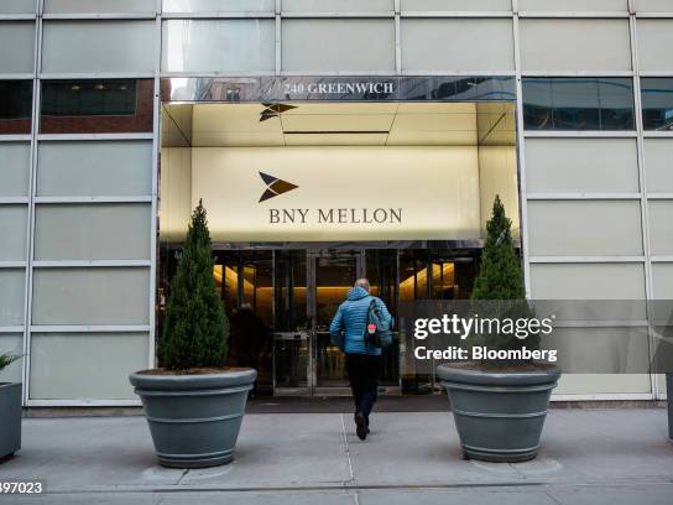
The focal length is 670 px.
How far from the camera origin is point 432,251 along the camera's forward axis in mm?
11700

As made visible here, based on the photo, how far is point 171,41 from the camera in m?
9.63

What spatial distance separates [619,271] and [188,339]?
20.5ft

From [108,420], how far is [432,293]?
5636 millimetres

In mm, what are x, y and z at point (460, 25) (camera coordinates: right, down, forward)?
(1803, -3292, 9779)

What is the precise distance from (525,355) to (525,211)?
3523 mm

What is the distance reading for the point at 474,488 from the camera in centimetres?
561

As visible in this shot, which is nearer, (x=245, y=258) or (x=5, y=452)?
(x=5, y=452)

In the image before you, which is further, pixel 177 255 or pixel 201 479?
pixel 177 255

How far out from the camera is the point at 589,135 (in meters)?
9.64

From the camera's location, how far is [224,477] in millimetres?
5938

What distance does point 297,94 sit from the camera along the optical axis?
31.3ft

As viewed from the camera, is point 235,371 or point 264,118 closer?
point 235,371

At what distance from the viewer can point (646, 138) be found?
966 cm

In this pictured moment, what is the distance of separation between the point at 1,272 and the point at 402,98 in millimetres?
6073

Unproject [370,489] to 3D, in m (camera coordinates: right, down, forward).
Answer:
(0.28, 1.97, 5.61)

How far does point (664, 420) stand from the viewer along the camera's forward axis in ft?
27.8

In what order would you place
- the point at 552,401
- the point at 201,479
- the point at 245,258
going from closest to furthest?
the point at 201,479, the point at 552,401, the point at 245,258

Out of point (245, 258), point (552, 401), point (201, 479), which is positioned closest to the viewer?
point (201, 479)

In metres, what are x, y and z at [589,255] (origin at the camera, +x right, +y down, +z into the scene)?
(3.55, 0.04, 9.49)

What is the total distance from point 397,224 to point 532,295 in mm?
2864

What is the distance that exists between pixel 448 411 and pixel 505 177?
11.6 ft

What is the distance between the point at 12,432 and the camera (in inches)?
257
